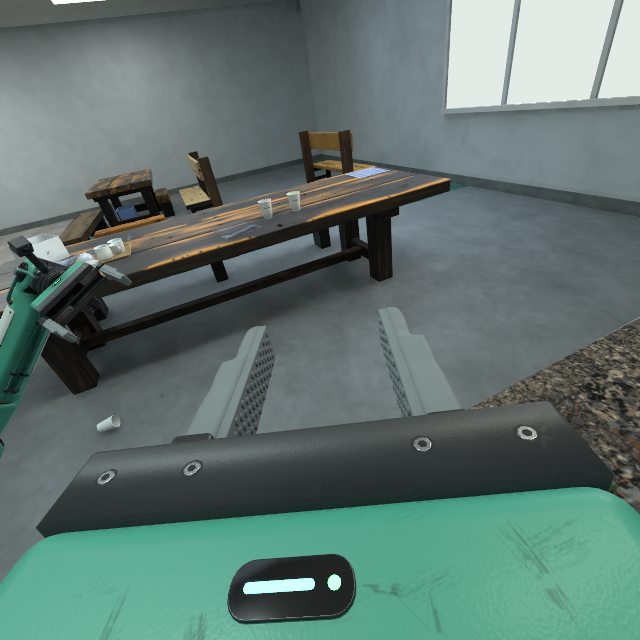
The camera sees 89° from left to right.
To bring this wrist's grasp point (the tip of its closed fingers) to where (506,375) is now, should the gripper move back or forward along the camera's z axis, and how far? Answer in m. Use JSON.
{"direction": "forward", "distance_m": 1.609}

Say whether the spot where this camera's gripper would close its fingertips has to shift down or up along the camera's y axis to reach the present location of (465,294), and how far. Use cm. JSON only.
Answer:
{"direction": "up", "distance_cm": 20.0}

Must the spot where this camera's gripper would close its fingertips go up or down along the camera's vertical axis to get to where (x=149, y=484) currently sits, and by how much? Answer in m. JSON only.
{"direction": "down", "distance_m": 0.028}

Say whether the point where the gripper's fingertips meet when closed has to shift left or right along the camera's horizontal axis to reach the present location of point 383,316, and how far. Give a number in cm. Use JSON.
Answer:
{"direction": "right", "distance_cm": 2.7}

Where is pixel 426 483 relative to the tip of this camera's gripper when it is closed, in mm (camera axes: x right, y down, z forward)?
(17, 23, -105)

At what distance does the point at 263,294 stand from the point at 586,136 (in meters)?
3.583

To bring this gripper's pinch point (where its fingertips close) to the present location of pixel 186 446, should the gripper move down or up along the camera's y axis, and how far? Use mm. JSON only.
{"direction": "down", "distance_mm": 23}

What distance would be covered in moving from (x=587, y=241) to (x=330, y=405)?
277.7 centimetres

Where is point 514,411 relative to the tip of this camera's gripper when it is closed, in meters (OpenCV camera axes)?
(0.040, 0.013, -0.093)

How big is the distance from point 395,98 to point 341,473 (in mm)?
6764

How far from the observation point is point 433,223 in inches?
148.10

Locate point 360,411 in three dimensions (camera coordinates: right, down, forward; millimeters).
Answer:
(214, 483, 1725)

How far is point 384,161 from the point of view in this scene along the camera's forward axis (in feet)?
21.028

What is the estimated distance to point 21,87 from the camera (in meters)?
6.073

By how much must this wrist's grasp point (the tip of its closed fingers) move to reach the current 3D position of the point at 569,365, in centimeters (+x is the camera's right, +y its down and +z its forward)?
(46.3, 7.8, 44.4)

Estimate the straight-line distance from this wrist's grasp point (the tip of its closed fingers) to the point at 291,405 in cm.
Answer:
174.0

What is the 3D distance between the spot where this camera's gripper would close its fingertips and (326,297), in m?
2.596

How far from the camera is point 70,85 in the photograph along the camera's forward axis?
20.740 ft

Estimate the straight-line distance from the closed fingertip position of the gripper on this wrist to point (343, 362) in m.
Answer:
1.917

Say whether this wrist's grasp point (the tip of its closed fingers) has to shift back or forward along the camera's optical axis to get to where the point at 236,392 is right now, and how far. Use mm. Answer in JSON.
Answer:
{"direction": "back", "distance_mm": 48}
